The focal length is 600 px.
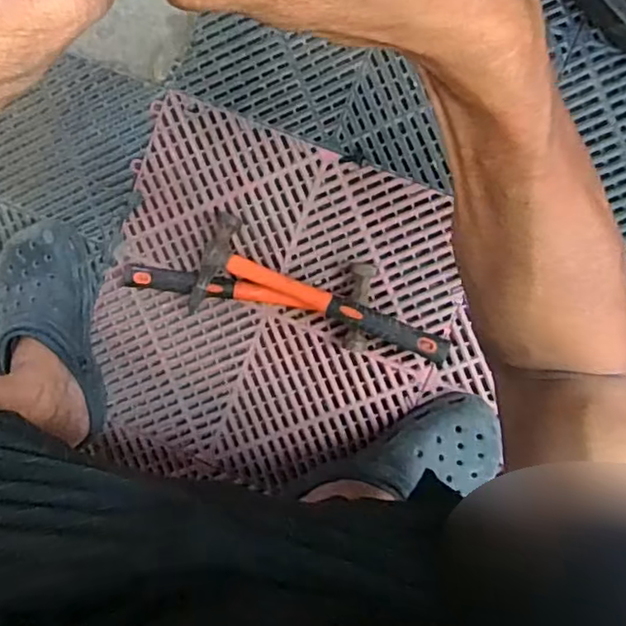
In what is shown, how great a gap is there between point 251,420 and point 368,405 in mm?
140

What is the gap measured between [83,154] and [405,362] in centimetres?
45.4

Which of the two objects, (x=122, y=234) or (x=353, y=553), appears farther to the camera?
(x=122, y=234)

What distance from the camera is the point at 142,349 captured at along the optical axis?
72.1 cm

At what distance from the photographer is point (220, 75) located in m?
0.661

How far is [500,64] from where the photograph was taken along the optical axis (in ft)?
0.698

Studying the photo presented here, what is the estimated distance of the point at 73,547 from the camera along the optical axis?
0.345 metres

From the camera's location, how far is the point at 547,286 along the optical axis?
30.1 cm

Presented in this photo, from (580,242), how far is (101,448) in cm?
63.3

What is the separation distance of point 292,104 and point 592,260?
44.8 cm

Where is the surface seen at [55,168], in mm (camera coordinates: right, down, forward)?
(-314, -176, 700)

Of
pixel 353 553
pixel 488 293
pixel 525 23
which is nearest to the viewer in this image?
pixel 525 23

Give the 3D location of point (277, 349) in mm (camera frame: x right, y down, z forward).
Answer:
(-43, 43, 707)

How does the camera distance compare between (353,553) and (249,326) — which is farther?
(249,326)

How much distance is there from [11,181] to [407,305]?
1.654 feet

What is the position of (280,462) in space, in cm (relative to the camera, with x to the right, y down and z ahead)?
(-4.0, 17.7, 72.9)

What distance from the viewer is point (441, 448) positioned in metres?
0.659

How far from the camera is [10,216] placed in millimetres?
710

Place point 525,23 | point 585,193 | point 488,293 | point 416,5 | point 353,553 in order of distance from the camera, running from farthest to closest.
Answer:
point 353,553, point 488,293, point 585,193, point 525,23, point 416,5

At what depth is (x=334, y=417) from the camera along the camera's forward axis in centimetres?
71.4

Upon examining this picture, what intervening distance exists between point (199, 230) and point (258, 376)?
0.610 ft

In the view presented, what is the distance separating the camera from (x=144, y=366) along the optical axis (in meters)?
0.724

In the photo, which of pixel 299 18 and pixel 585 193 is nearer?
pixel 299 18
